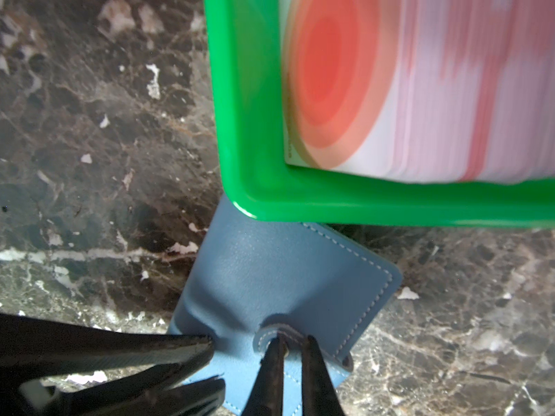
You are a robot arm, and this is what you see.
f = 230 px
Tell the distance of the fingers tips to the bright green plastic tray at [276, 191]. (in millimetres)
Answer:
64 mm
